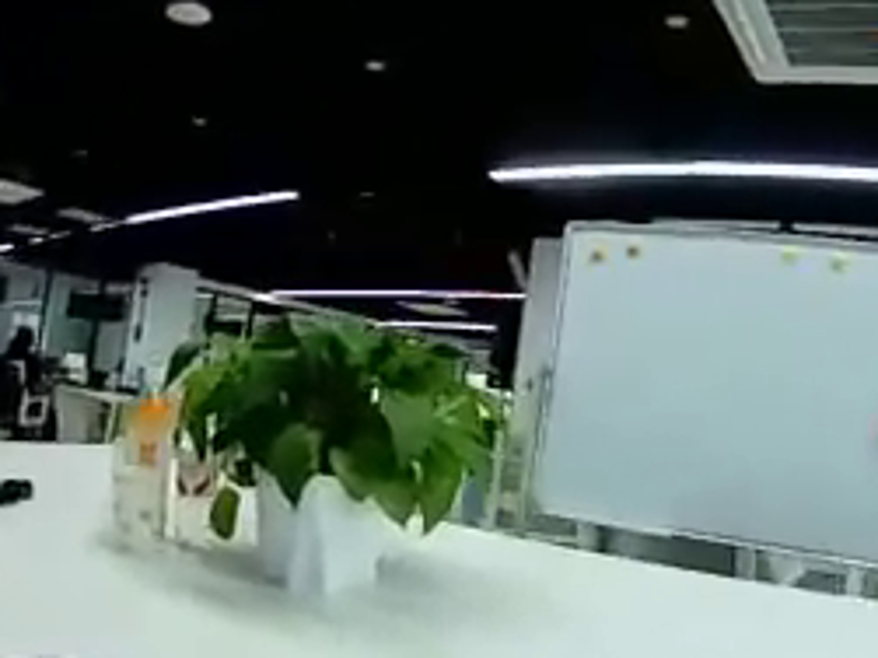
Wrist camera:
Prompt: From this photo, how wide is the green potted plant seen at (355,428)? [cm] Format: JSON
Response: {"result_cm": 31.7}

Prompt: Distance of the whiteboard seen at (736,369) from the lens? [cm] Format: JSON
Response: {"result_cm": 134.8}

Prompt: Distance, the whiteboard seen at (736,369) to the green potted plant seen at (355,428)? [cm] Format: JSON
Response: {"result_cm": 85.9}

